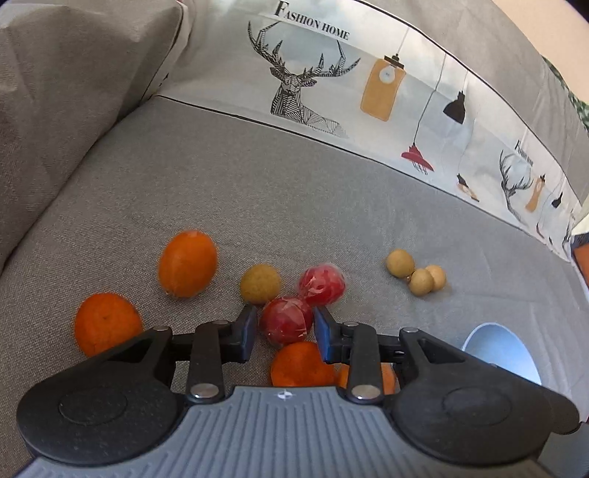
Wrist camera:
So how much further back is the pale blue bowl near <504, 353> than the wrapped red fruit near <282, 322>, then? Tell me briefly. Looks like 7.7 centimetres.
Which one is closer up, the deer-print cover near <313, 81> or pixel <269, 336>? Answer in a sentence. Pixel <269, 336> is nearer.
Which one is farther, camera-wise: pixel <229, 285> or pixel <140, 118>? Answer in a sentence. It's pixel <140, 118>.
More than 30 centimetres between the camera and pixel <131, 192>? Nope
Where along the depth axis is pixel <397, 443>, counting from the camera? Tell me briefly. 4.2 centimetres or so.
